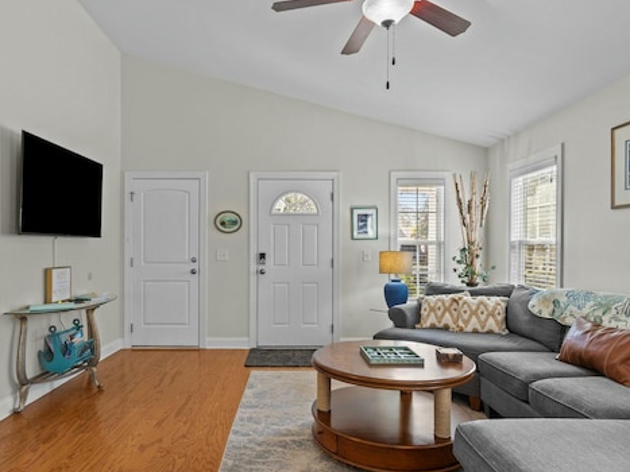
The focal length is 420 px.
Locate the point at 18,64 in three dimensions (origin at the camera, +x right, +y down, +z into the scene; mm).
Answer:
(-2170, -1253, 2964)

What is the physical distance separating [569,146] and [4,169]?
4.41m

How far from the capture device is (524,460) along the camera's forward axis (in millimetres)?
1382

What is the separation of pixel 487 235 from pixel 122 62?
473 centimetres

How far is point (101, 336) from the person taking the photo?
4.20 meters

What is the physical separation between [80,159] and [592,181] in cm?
421

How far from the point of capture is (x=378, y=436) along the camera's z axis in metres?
2.18

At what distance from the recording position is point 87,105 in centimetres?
397

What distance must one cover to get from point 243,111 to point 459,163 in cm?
263

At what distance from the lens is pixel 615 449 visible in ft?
4.82

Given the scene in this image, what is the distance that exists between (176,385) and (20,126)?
2.36 m

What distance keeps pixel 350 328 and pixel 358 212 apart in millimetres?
1378

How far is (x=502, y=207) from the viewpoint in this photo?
4.73m

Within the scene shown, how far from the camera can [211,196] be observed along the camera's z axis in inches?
190

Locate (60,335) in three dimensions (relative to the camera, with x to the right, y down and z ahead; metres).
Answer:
(-1.95, 0.76, 3.04)

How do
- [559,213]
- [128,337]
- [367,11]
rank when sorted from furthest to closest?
[128,337] → [559,213] → [367,11]

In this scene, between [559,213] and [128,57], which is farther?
[128,57]

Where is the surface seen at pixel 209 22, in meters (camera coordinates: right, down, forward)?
(-0.93, -1.88, 3.69)

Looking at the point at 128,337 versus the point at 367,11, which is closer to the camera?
the point at 367,11

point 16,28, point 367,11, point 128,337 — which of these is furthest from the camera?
point 128,337

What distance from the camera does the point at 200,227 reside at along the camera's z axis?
15.7 ft

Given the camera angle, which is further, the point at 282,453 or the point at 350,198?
the point at 350,198

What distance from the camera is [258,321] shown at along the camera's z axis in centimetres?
483
